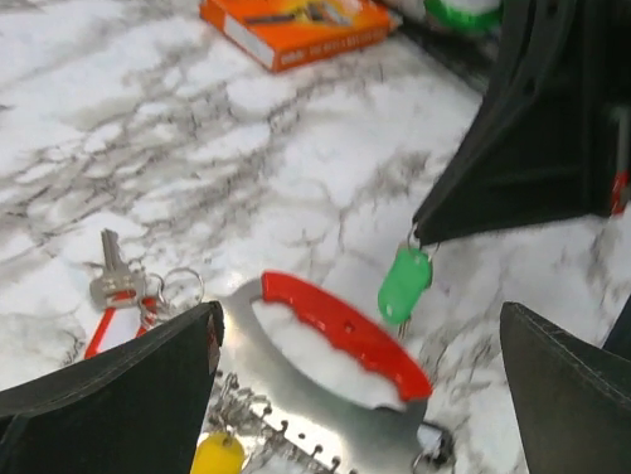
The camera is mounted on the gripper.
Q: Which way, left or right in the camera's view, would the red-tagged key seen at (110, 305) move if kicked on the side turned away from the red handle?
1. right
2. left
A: 1
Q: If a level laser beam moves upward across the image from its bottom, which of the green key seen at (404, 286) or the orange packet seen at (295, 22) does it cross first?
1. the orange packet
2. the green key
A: 2
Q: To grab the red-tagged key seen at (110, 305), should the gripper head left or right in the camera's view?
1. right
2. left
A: 2
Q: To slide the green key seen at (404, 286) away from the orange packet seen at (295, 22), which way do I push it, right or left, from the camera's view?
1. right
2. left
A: 1
